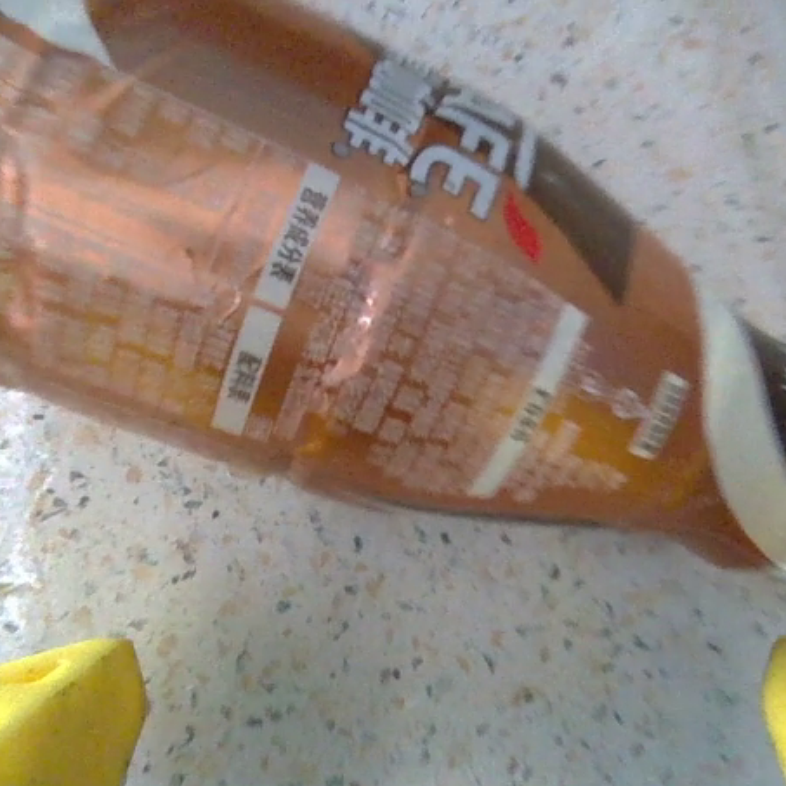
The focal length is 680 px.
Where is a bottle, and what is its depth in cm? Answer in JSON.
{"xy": [224, 229], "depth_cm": 6.5}
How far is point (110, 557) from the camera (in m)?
0.117
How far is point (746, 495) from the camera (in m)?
0.090
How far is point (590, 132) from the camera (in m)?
0.131
